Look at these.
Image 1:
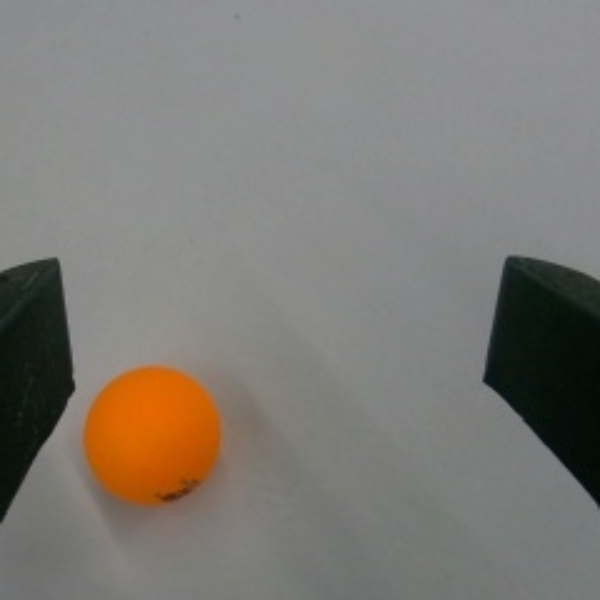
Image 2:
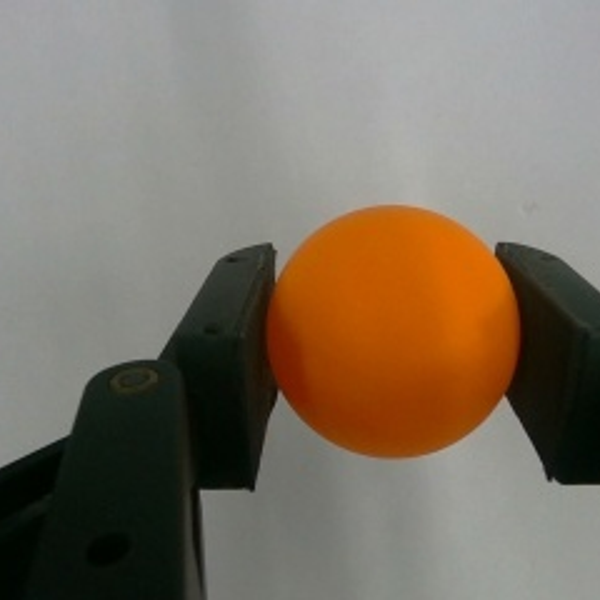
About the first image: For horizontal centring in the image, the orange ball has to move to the right.
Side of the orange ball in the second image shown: right.
